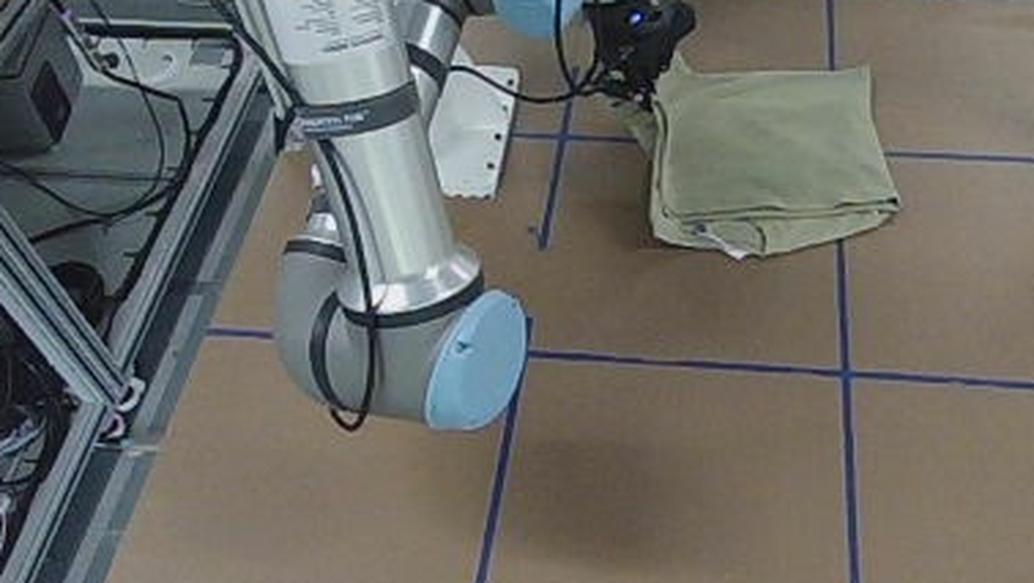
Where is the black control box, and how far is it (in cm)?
(25, 110), 242.2 cm
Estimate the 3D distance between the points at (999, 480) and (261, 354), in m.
0.900
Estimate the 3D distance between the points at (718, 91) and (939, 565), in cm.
80.6
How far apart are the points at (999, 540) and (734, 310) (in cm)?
42.7
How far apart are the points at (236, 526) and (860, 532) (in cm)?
68.9
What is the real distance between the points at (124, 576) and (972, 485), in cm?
93.2
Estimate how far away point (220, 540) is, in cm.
110.3
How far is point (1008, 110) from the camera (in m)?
1.516
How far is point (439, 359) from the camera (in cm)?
78.6
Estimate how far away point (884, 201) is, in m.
1.395
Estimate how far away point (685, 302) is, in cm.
130.3
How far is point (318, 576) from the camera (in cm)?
108.2
